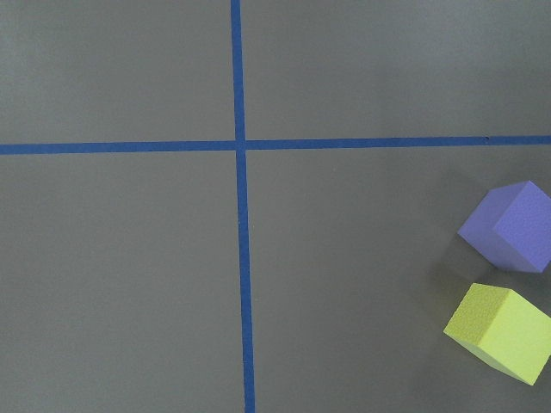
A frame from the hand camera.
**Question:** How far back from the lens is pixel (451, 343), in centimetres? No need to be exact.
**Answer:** Roughly 41 cm.

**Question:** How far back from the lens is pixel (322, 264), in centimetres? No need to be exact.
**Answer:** Roughly 40 cm.

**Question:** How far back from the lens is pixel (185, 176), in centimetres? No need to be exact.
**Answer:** Roughly 40 cm.

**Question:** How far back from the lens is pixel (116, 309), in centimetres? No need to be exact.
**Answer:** Roughly 38 cm.

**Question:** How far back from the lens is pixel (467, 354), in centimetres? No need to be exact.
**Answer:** Roughly 41 cm.

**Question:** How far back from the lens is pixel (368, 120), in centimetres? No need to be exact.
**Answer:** Roughly 42 cm.

